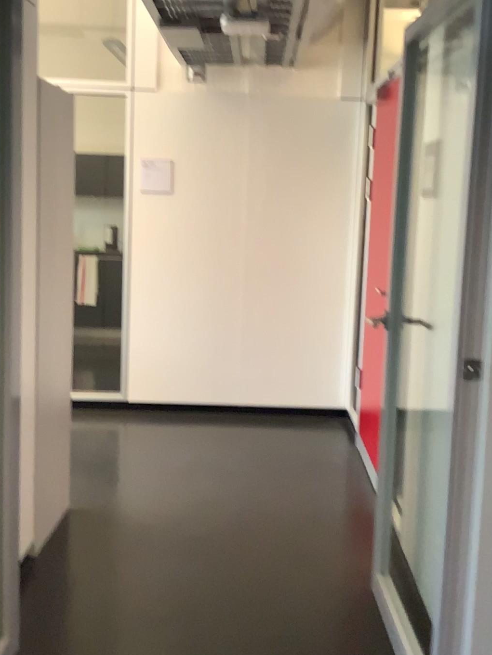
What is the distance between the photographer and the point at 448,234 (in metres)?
2.50

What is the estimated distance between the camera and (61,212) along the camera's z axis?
3250 millimetres

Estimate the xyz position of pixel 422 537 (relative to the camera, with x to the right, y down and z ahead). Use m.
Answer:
(0.57, 0.68, 2.51)

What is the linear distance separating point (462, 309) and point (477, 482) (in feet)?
1.42

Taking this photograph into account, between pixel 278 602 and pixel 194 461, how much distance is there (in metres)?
1.53

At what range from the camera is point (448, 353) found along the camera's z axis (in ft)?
7.51

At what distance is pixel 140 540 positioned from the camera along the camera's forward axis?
132 inches

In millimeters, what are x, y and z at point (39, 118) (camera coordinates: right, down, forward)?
(-784, -795, 2911)

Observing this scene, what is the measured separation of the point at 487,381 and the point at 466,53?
1097 mm

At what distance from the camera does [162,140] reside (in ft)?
16.2

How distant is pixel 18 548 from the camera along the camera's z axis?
2.49 metres

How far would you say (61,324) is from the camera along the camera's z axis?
3.38 m

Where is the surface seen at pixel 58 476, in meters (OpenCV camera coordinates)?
(-0.84, 0.66, 3.52)

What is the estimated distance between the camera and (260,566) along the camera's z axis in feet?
10.4

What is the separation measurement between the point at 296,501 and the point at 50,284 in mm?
1626

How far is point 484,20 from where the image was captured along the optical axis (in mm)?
1872
